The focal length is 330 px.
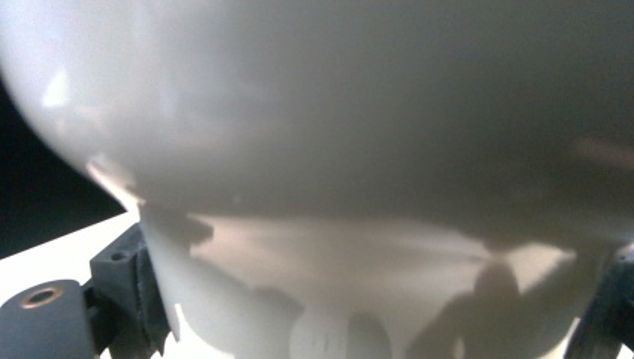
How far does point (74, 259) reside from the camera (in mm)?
321

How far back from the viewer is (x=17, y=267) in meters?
0.311

